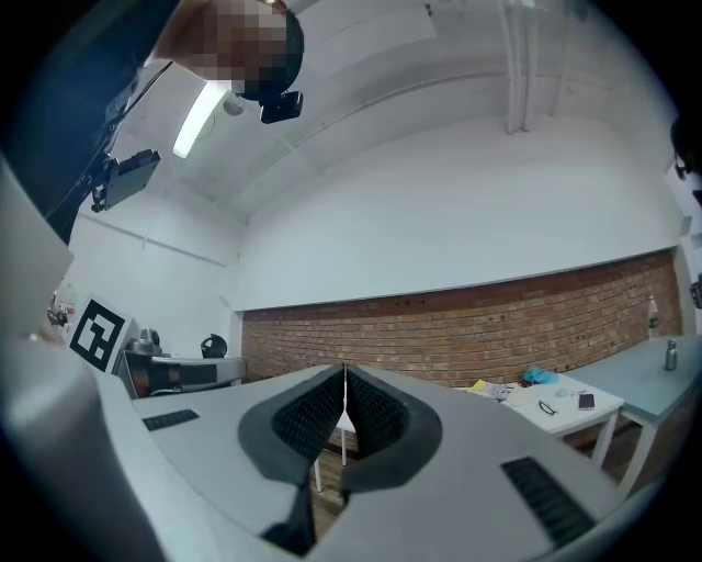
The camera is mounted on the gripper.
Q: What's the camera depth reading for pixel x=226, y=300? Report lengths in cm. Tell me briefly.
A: 219.7 centimeters, roughly.
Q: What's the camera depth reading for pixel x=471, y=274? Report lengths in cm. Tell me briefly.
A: 88.5 centimeters, roughly.
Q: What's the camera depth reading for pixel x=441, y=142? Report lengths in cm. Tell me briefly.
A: 115.7 centimeters, roughly.
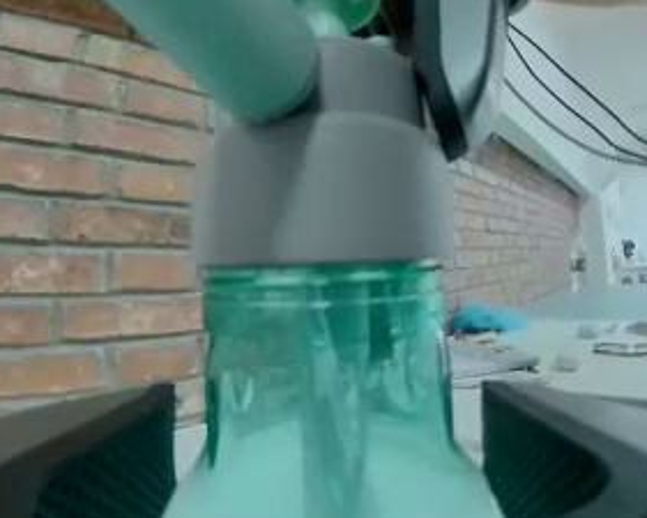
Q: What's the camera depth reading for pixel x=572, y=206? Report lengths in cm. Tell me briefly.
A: 230.3 centimeters, roughly.
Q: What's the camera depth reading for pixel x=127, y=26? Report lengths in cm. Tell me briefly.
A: 39.4 centimeters, roughly.
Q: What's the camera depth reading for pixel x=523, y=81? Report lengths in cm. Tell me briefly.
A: 107.0 centimeters, roughly.
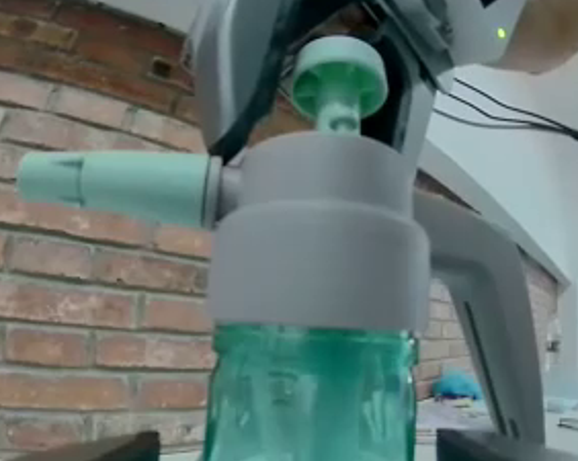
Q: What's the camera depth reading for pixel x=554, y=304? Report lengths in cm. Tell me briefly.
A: 204.1 centimeters, roughly.
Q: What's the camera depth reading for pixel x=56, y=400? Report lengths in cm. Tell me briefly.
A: 31.5 centimeters, roughly.
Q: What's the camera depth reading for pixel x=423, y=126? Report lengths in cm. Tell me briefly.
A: 14.9 centimeters, roughly.
